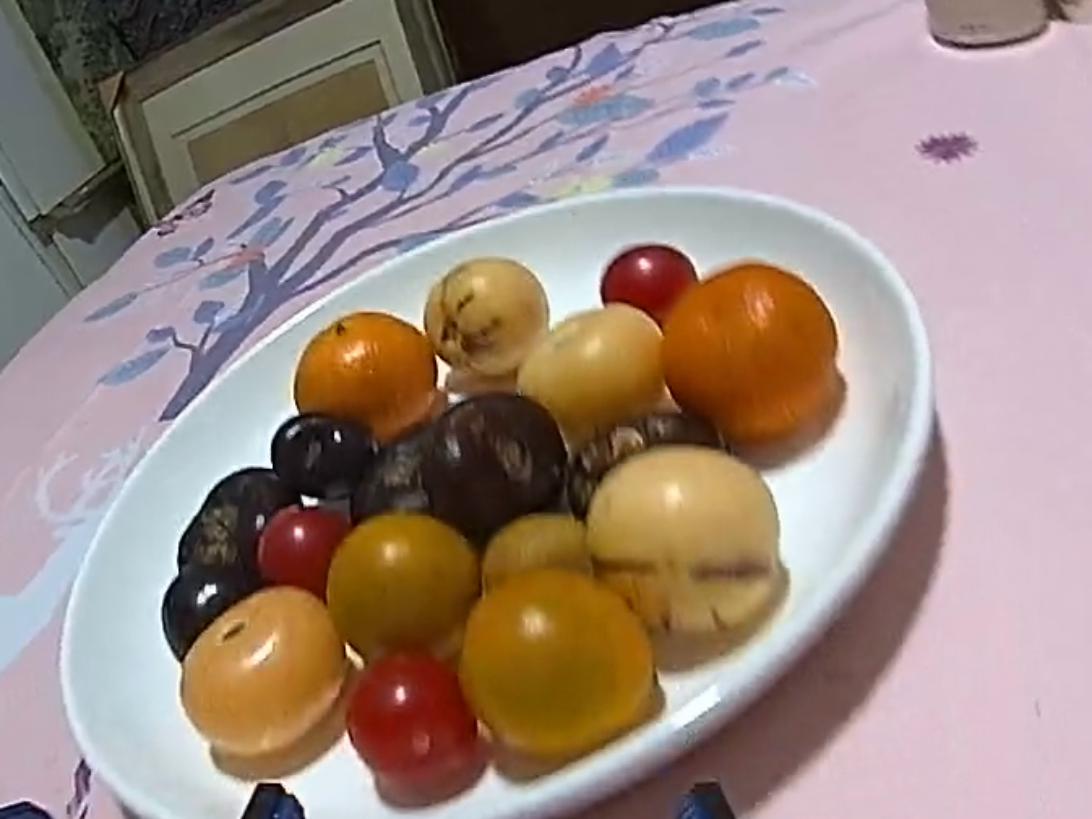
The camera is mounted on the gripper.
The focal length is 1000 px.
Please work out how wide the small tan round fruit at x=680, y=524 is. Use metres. 0.039
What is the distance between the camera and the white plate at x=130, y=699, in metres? 0.263
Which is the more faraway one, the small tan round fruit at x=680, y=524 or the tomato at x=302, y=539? tomato
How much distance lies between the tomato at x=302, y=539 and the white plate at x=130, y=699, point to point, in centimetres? 6.7
